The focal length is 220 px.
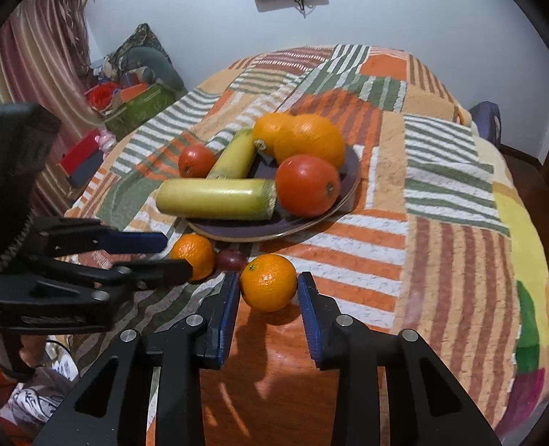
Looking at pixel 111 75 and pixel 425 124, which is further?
pixel 111 75

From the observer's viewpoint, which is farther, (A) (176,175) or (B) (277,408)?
(A) (176,175)

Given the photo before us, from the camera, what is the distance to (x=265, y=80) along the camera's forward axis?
1.472 feet

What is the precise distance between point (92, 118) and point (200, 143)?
158.2 cm

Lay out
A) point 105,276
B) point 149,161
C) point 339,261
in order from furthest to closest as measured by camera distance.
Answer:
point 149,161 > point 339,261 > point 105,276

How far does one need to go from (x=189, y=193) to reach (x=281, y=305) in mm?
125

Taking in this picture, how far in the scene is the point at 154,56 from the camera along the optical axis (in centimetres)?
104.1

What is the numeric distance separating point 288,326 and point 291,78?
0.519 metres

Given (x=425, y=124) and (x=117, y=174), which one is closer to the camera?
(x=425, y=124)

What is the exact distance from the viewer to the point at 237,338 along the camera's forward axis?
12.4cm

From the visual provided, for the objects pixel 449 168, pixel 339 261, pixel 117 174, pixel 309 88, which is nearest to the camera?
pixel 339 261

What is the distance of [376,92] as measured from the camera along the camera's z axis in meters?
0.337

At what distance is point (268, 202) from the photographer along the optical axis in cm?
17.5

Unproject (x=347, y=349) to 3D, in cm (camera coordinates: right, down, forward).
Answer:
(2.5, 4.2, 6.2)

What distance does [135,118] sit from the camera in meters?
1.137

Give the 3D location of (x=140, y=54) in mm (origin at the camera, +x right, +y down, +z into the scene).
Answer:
(-920, -1188, 991)

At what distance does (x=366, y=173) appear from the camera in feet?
0.694

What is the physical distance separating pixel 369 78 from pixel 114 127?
1660 millimetres

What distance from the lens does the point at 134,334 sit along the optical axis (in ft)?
0.201

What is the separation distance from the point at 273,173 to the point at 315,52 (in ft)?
1.661

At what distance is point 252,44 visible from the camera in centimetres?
103.0

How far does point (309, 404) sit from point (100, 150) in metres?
1.176

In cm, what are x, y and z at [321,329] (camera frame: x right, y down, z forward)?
(1.8, 3.9, 7.3)
